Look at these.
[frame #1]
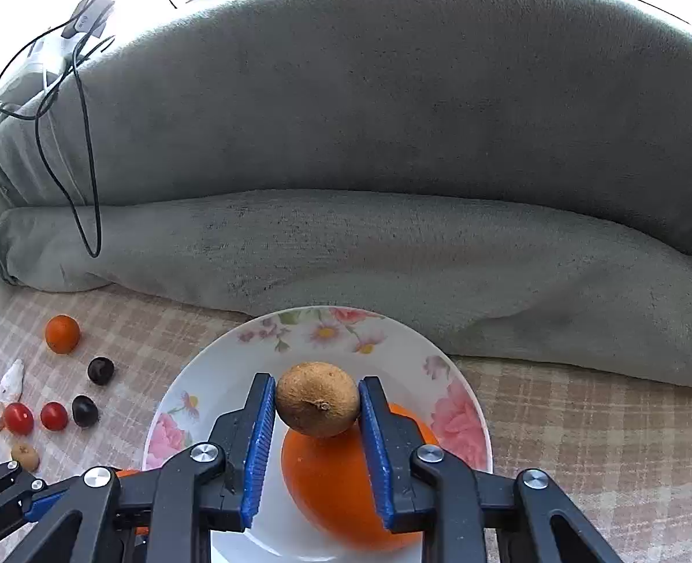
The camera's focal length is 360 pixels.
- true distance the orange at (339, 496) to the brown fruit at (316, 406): 4.1 cm
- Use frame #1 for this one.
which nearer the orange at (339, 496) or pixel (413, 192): the orange at (339, 496)
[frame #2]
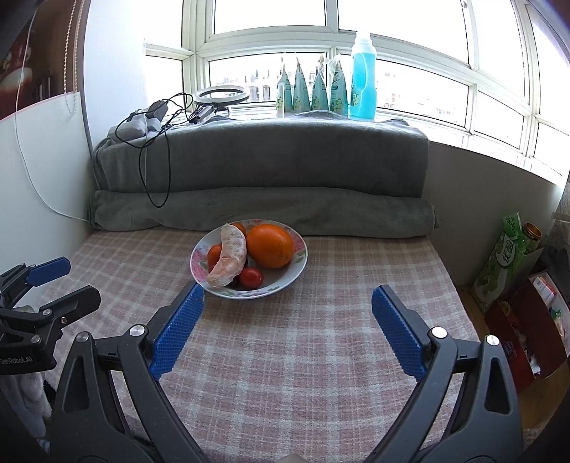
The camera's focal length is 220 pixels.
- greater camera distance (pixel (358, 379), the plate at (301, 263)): the plate at (301, 263)
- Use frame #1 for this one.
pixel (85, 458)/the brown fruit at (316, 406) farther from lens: pixel (85, 458)
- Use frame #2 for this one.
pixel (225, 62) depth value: 91.3 cm
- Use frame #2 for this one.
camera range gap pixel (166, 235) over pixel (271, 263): 11.2 cm
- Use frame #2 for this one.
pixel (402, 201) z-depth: 38.6 cm
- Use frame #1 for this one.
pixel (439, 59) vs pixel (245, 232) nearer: pixel (439, 59)
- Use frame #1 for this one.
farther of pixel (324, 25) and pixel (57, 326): pixel (57, 326)
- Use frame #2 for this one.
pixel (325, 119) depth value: 39.0 cm
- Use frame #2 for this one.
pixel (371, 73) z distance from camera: 50.5 cm
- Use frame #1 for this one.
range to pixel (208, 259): 22.2 cm
